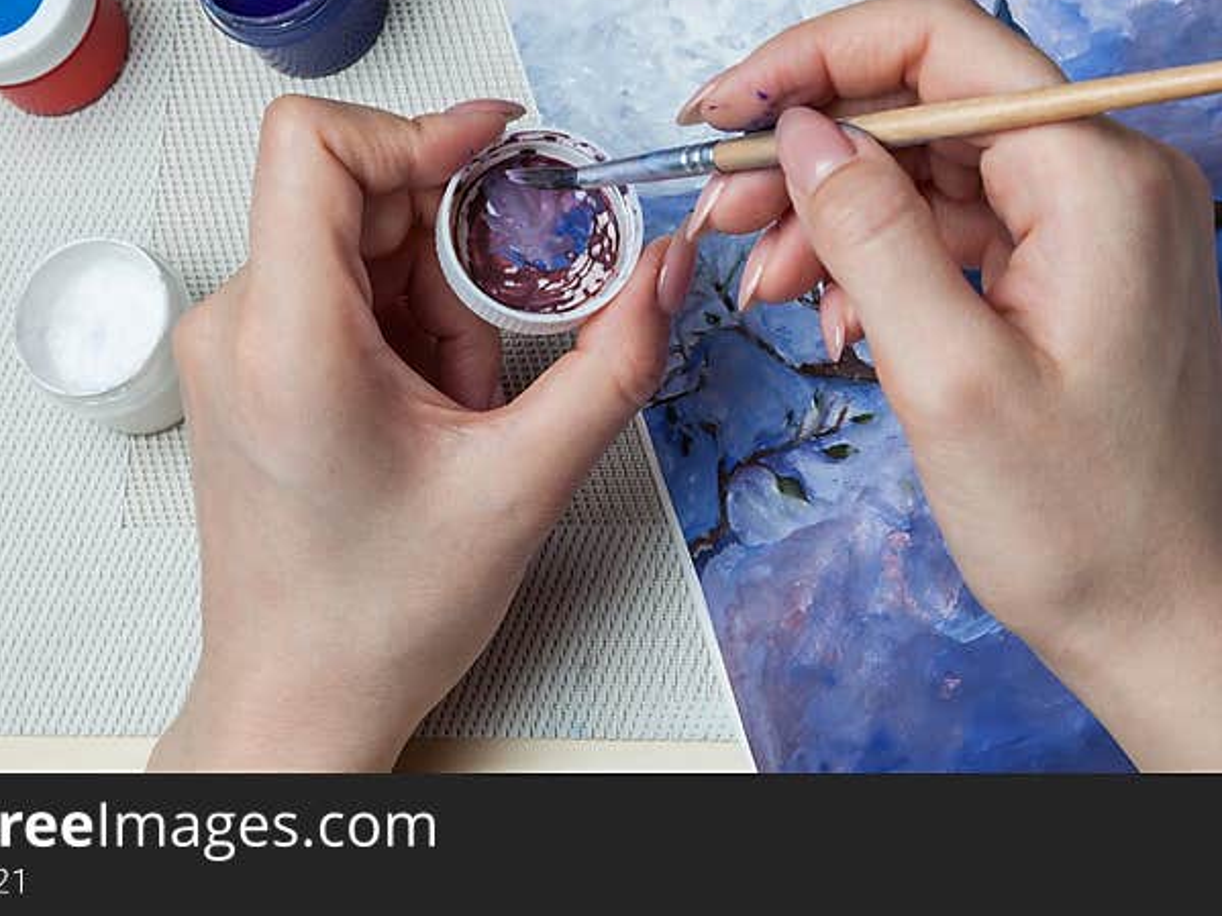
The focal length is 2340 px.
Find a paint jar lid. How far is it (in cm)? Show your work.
Pixel: (470, 205)
Opposite edges: (437, 221), (641, 247)
Apparent size = √((641 − 437)² + (247 − 221)²) = 206 px
Actual size ≈ 4.0 cm
Distance = focal length × actual size / apparent size = 2340 × 4.0 / 206 = 45.4 cm
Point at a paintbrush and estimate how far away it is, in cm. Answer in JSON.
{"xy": [1000, 115], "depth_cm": 40.6}
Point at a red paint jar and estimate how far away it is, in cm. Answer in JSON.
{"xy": [19, 9], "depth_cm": 48.9}
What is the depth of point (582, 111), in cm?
49.5
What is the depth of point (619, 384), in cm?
42.5
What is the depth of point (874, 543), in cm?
47.1
